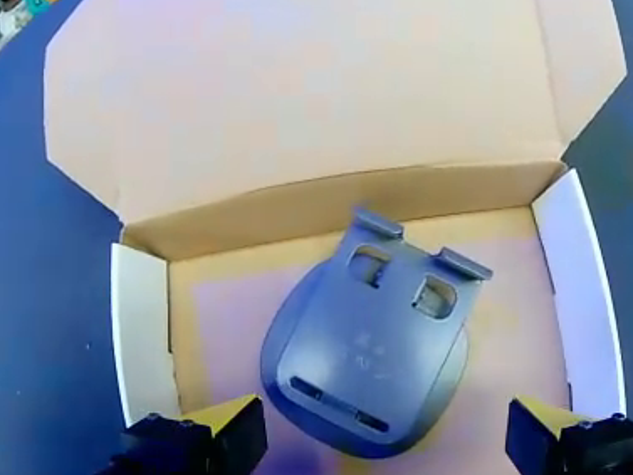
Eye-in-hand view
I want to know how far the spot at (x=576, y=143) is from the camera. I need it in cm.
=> 15.2 cm
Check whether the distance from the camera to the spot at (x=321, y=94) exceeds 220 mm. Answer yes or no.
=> no
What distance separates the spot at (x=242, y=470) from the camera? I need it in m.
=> 0.086 m
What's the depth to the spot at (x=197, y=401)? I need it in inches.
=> 5.8 in
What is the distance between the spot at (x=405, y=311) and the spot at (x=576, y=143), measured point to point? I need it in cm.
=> 13.8 cm
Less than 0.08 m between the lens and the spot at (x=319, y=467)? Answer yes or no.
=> no
